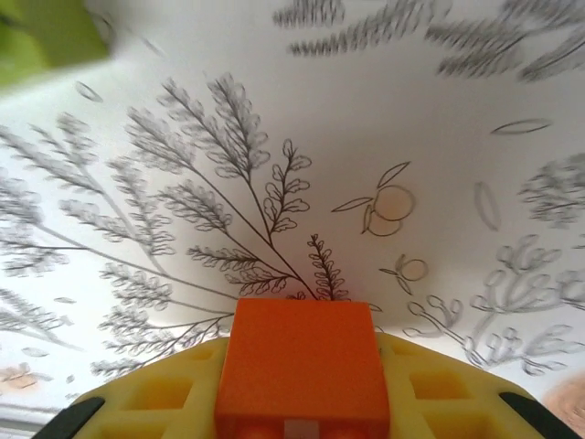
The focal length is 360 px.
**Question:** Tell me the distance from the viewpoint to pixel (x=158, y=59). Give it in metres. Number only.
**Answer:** 0.068

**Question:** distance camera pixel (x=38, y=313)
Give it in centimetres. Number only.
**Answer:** 10.2

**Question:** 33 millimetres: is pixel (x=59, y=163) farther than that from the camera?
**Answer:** yes

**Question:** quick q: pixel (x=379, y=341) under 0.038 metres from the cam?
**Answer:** no

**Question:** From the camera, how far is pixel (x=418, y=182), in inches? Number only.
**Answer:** 3.1

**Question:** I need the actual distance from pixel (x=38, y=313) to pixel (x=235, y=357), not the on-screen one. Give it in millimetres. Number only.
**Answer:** 67

